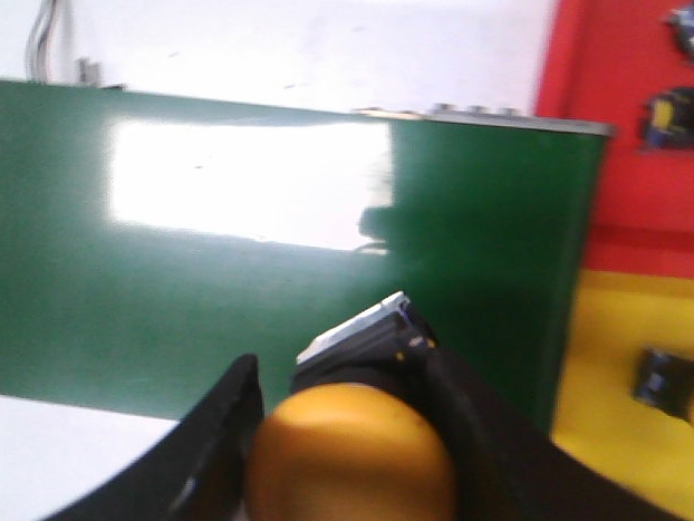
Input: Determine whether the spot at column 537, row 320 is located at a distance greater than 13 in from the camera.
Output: No.
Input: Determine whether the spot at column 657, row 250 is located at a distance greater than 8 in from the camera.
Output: Yes.
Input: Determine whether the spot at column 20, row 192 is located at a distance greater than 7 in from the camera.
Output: Yes.
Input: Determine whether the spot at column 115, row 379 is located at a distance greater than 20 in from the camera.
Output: No.
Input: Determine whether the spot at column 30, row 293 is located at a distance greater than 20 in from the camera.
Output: No.
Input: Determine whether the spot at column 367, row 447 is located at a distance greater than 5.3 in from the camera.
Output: No.
